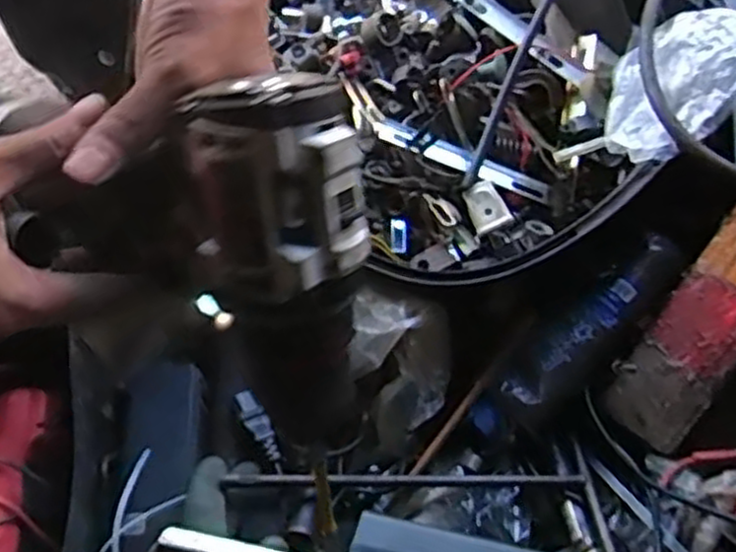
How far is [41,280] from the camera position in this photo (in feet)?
0.869

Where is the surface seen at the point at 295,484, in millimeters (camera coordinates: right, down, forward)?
(-54, 154, 559)

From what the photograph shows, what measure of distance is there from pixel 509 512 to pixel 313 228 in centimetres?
37.7

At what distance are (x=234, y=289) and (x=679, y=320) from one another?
1.256ft

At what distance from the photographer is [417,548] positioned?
48.7 centimetres

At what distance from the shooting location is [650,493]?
53.8 centimetres

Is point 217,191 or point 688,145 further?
point 688,145

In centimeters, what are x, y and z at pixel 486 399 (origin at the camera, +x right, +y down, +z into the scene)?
(9.0, 9.5, 57.5)

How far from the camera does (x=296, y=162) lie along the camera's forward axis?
9.95 inches

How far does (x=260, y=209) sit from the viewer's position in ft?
0.850

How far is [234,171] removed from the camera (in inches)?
10.20

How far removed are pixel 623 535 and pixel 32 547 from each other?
0.403 m

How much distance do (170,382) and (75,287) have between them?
1.092ft

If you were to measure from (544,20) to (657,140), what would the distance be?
192 mm

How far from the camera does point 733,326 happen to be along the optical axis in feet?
1.727

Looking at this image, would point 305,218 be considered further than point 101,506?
No

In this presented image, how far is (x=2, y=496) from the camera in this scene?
1.713 ft

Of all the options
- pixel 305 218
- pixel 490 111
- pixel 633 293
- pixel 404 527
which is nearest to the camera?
pixel 305 218

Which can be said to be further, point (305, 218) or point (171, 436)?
point (171, 436)

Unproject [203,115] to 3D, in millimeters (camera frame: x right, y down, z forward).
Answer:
(-56, -55, 258)

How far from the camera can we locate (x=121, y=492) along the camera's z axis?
542 mm

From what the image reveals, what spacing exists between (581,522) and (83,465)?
0.352m

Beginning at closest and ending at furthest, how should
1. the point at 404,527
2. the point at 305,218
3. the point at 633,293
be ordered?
the point at 305,218
the point at 404,527
the point at 633,293
